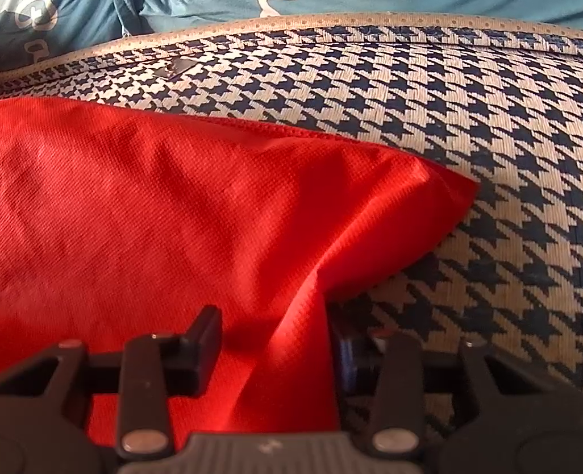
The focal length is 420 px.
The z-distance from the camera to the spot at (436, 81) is 247 millimeters.
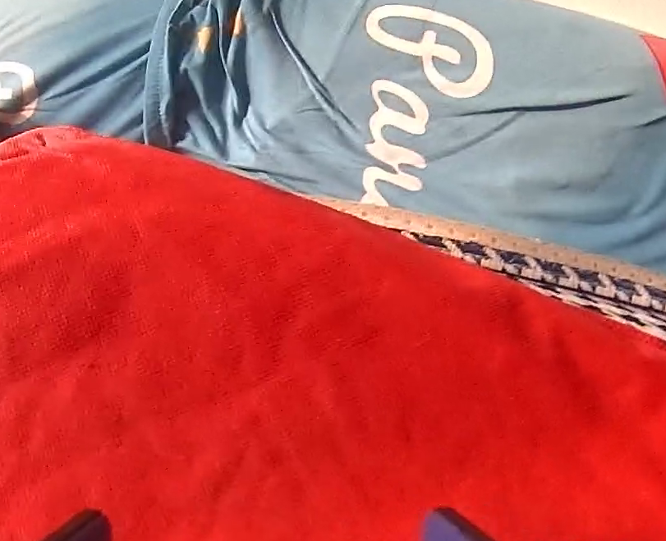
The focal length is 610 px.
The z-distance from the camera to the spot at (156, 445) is 184 millimeters.
